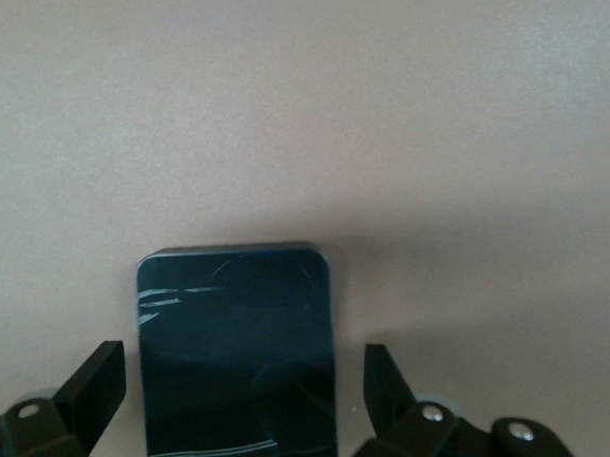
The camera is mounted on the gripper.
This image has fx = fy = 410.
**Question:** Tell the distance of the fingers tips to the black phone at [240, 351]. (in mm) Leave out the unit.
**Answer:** 11

